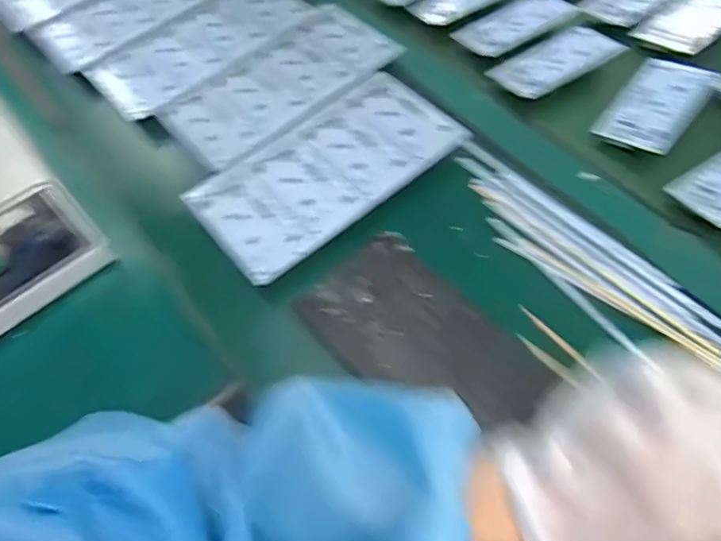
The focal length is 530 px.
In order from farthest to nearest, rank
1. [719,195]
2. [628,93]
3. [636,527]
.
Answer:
[628,93] → [719,195] → [636,527]

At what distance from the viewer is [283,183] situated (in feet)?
1.498

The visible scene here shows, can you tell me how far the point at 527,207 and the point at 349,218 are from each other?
0.149 metres

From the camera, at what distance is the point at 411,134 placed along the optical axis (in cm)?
46.5

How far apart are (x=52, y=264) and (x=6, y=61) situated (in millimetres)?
322

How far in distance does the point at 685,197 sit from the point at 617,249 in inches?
2.91

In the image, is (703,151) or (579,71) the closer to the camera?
(703,151)

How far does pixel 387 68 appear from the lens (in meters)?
0.521

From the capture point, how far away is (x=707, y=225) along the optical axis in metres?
0.400

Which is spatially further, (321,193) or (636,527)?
(321,193)

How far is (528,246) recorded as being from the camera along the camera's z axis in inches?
16.48

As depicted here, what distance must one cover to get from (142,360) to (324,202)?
1.014 ft

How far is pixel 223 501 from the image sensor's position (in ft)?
0.898

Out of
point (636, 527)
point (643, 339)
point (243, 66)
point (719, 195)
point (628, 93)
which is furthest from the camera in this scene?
point (243, 66)

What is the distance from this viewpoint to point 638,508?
211 mm

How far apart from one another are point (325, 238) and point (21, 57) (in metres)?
0.474

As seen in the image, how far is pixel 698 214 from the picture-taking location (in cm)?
40.4

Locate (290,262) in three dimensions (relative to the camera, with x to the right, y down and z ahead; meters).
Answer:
(-0.056, -0.007, 0.421)

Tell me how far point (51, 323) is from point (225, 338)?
186 millimetres

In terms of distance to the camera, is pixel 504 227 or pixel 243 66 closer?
pixel 504 227

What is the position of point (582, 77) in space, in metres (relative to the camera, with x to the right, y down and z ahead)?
(0.212, -0.184, 0.491)

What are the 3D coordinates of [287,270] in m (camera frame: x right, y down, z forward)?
(-0.057, 0.000, 0.419)

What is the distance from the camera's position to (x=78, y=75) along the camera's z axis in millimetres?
567
